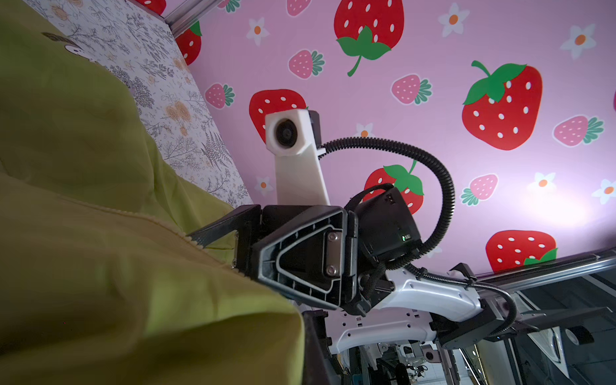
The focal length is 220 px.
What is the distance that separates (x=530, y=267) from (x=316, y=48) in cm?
84.6

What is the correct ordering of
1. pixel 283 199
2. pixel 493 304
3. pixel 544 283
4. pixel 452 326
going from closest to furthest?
pixel 283 199, pixel 493 304, pixel 452 326, pixel 544 283

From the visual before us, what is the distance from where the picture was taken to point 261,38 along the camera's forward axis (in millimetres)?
622

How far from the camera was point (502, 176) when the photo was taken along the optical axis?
0.619 meters

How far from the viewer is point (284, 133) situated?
0.598ft

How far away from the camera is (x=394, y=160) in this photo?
64.8 centimetres

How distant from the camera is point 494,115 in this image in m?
0.586

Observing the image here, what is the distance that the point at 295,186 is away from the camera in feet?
0.633

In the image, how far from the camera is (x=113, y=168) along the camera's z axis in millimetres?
247

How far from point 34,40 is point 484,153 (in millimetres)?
830

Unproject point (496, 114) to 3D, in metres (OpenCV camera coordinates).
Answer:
(0.467, -0.180, 0.585)

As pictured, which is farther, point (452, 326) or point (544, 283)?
point (544, 283)

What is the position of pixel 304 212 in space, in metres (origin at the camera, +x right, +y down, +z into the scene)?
(-0.003, 0.014, 0.157)

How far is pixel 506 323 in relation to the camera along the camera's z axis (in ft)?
1.129

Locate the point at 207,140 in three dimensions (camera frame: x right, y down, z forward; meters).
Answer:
(-0.256, -0.121, 0.558)

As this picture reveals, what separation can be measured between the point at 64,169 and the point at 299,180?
235 millimetres

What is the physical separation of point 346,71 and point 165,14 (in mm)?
503

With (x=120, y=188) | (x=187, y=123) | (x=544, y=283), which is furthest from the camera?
(x=544, y=283)

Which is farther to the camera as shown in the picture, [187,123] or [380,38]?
[380,38]

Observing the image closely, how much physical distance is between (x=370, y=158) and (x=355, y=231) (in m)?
0.519

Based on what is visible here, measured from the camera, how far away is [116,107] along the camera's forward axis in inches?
9.88

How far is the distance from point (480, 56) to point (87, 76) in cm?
74.6

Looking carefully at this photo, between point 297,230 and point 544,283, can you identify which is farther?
point 544,283
